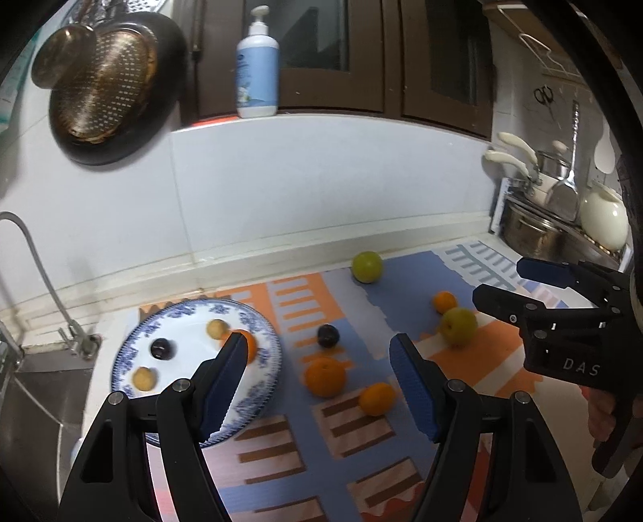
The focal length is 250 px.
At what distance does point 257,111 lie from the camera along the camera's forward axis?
0.283 m

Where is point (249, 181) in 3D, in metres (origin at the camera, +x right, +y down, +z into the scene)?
(-0.098, -0.130, 0.325)

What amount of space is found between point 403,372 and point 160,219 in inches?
14.01

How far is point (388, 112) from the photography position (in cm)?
39.5

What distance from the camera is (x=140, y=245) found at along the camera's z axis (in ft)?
0.999

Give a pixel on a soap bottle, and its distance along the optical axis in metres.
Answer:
(256,68), 0.241 metres

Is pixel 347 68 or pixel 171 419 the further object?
pixel 347 68

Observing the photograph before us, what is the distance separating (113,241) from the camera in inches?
11.04

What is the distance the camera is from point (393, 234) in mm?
452

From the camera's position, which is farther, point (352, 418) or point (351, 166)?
point (351, 166)

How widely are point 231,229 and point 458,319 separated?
13.14 inches

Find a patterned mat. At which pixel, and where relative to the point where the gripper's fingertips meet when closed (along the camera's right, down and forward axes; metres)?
[321,462], offset (0.003, 0.127, 0.035)

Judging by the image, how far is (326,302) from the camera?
0.346 meters

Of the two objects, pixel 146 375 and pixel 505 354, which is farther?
pixel 505 354

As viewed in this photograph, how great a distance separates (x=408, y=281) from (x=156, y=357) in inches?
14.99

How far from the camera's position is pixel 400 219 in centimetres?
45.9

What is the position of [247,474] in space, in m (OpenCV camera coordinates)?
(-0.060, 0.172, 0.151)

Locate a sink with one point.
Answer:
(35, 401)

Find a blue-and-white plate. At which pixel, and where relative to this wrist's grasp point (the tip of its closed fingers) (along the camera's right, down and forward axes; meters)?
[249,311], offset (-0.089, 0.016, 0.180)

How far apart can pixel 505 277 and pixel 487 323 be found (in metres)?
0.169

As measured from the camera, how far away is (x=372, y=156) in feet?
1.211

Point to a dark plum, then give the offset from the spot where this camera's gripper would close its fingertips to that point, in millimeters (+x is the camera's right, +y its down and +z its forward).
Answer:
[161, 348], offset (-183, 53, 106)
